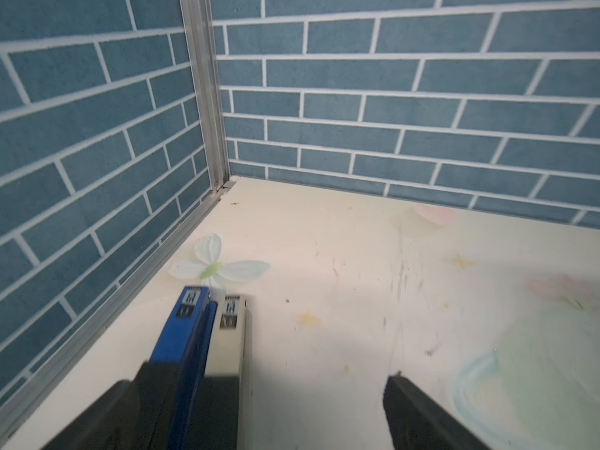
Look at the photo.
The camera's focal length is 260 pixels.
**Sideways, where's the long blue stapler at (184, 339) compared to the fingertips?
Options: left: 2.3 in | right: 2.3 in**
left: 2.3 in

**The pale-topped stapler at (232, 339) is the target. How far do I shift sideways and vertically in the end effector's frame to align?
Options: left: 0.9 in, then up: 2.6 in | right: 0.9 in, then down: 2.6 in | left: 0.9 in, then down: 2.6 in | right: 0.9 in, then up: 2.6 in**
left: 0.9 in, then down: 2.6 in

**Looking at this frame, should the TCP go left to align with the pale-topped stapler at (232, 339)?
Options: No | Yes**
Yes

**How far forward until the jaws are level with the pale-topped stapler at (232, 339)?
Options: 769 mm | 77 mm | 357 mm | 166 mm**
77 mm

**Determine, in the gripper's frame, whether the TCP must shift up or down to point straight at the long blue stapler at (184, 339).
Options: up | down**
down

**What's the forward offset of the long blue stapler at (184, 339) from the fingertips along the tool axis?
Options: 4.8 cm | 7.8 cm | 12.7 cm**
7.8 cm

